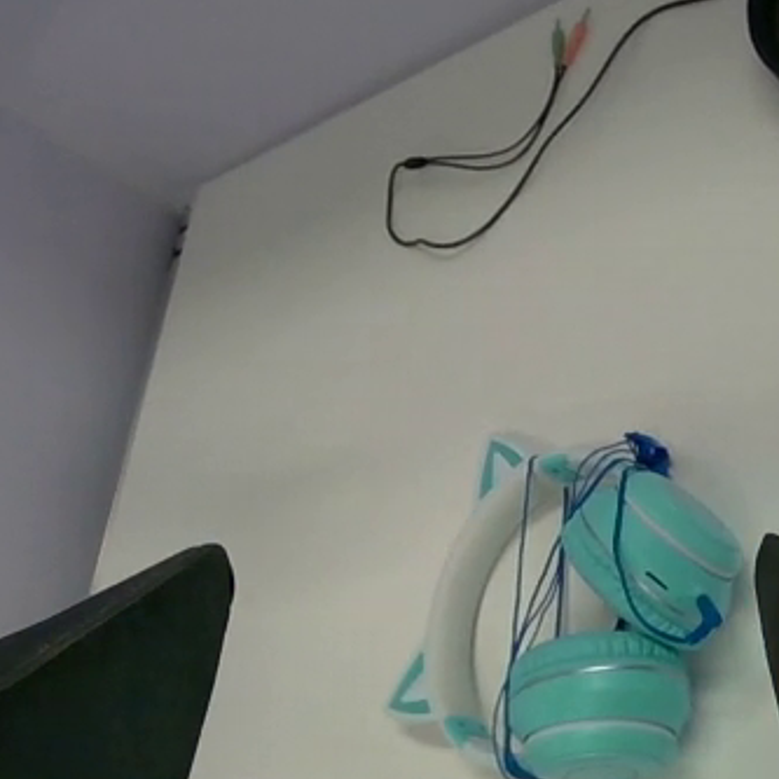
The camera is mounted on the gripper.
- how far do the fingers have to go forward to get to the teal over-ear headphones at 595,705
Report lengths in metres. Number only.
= 0.085
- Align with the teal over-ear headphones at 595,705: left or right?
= right
